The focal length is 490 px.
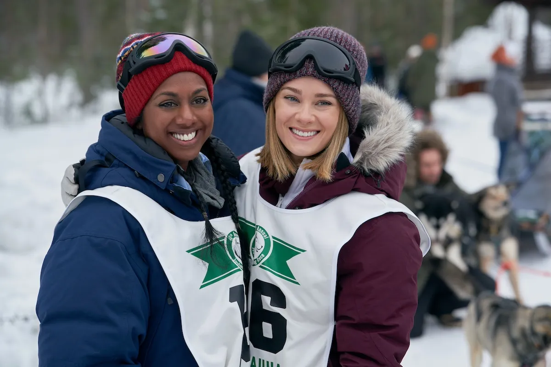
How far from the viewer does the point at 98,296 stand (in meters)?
1.36

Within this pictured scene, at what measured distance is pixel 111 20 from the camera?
21062mm

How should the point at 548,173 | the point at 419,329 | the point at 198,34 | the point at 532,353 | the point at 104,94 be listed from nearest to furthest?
1. the point at 532,353
2. the point at 419,329
3. the point at 548,173
4. the point at 198,34
5. the point at 104,94

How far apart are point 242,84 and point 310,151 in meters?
2.16

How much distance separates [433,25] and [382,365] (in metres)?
24.2

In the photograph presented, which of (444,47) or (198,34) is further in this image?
(444,47)

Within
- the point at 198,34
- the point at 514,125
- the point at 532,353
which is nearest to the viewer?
the point at 532,353

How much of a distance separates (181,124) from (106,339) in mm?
739

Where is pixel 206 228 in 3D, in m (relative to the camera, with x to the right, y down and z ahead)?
(-0.23, 0.15, 1.67)

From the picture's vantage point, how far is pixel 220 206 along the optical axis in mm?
1771

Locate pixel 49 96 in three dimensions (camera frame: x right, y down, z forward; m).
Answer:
(-8.79, -3.38, 18.97)

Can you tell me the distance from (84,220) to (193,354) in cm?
54

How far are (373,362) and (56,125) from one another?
13.6 metres

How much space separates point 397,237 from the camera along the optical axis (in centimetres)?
161

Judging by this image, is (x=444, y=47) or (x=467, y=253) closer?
(x=467, y=253)

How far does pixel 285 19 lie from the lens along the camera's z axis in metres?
11.7

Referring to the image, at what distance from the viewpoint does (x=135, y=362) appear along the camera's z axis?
1453 mm

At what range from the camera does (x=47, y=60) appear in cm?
1809

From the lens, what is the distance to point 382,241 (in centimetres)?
161

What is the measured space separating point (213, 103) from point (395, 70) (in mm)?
20089

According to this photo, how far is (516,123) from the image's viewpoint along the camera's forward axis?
744 centimetres

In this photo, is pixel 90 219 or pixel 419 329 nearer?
pixel 90 219

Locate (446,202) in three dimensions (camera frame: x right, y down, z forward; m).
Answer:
(1.44, 0.16, 4.11)
